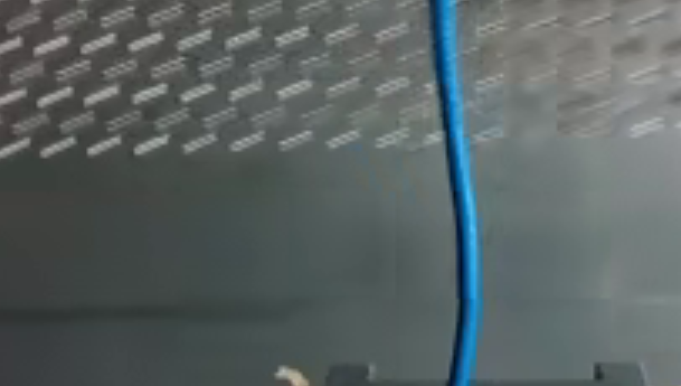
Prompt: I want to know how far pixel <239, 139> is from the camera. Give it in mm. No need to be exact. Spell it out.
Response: Four hundred twenty-five millimetres

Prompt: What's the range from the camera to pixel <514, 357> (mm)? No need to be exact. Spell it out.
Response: Four hundred eight millimetres

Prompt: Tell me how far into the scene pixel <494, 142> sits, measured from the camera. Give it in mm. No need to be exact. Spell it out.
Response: Four hundred three millimetres

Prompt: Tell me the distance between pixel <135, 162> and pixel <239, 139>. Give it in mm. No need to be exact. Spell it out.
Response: Forty-five millimetres

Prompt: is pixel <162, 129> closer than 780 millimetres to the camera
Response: Yes

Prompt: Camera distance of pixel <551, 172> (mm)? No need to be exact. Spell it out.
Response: Three hundred ninety-nine millimetres

